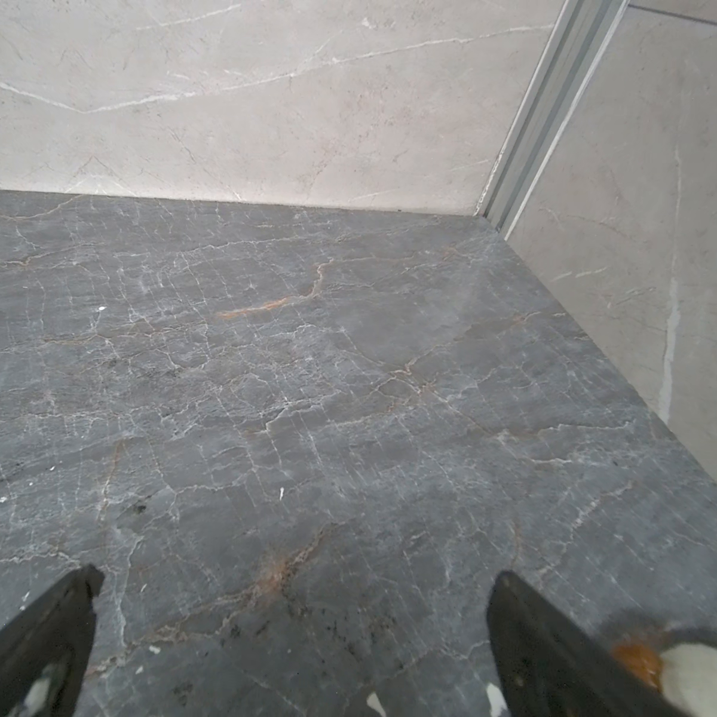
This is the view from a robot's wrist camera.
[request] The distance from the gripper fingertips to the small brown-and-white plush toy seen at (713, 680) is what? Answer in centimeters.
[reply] 16.8
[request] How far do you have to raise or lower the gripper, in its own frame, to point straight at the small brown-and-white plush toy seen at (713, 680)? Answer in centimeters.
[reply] down: 7.5
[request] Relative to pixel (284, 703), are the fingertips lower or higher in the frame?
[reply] higher
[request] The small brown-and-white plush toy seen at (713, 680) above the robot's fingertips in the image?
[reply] no
